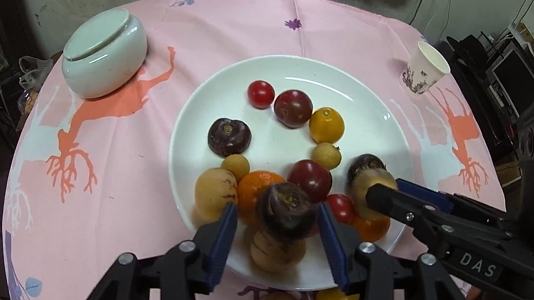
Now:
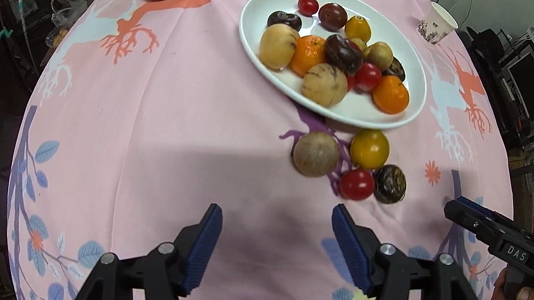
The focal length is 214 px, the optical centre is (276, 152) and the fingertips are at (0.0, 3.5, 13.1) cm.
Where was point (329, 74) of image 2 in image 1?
[278, 249]
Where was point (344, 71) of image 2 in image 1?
[296, 240]
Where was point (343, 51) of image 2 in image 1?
[287, 224]
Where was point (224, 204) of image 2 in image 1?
out of view
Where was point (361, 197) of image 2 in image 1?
out of view
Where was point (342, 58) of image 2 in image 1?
[288, 232]
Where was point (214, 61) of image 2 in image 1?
[154, 206]
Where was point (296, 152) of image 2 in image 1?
out of view
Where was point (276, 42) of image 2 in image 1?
[209, 199]
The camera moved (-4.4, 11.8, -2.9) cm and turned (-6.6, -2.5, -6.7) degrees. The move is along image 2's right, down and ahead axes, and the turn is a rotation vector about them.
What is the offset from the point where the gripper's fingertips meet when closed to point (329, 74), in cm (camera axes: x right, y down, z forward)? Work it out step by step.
Match in image 1: (278, 249)
Lens distortion: too large to triangulate
Estimated depth ~ 17.2 cm
Right of the camera ~ 4.6 cm
Down from the camera ~ -6.8 cm
From the fingertips = (right, down, depth) - fingertips = (4.6, -6.8, 17.2) - (0.0, 3.5, 13.1) = (4.6, -10.3, 4.1) cm
Is that point where the fingertips would close? no
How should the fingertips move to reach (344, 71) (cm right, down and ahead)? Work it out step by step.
Match in image 1: (296, 240)
Lens distortion: too large to triangulate
Estimated depth ~ 17.6 cm
Right of the camera ~ 6.1 cm
Down from the camera ~ -7.3 cm
From the fingertips = (right, down, depth) - fingertips = (6.1, -7.3, 17.6) - (0.0, 3.5, 13.1) = (6.1, -10.8, 4.5) cm
Is that point where the fingertips would close? no
